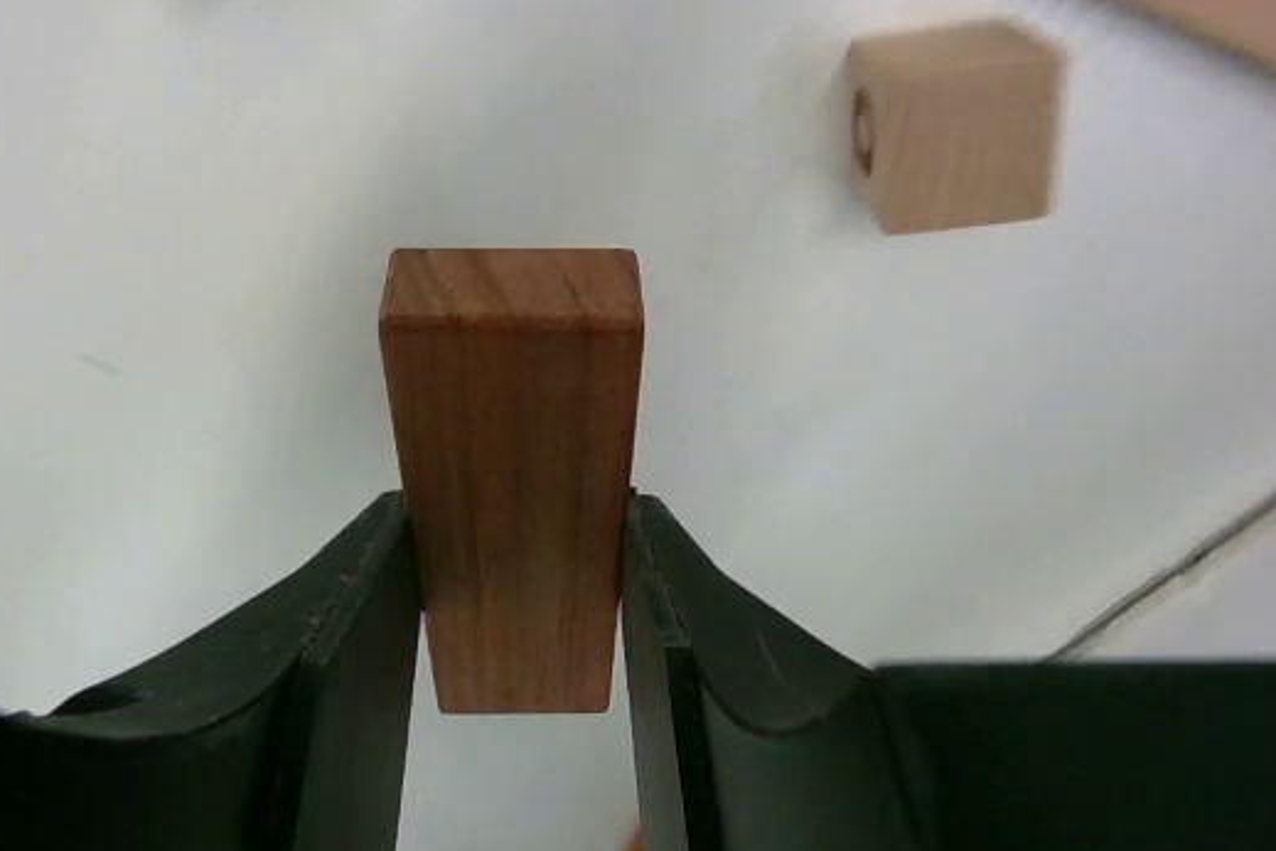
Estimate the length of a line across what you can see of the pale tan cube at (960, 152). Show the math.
Actual size ≈ 3.7 cm
Edge pixels: (954, 26), (964, 225)
Apparent size = sqrt((964 - 954)^2 + (225 - 26)^2) = 199 px
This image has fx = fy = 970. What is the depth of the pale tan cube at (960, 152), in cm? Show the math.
Distance = focal length * actual size / apparent size = 970 * 3.7 / 199 = 18.0 cm
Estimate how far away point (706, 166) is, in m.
0.203
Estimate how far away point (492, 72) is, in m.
0.196
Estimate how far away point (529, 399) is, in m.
0.114
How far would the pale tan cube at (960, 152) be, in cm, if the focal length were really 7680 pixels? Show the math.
Distance = focal length * actual size / apparent size = 7680 * 3.7 / 199 = 142.8 cm
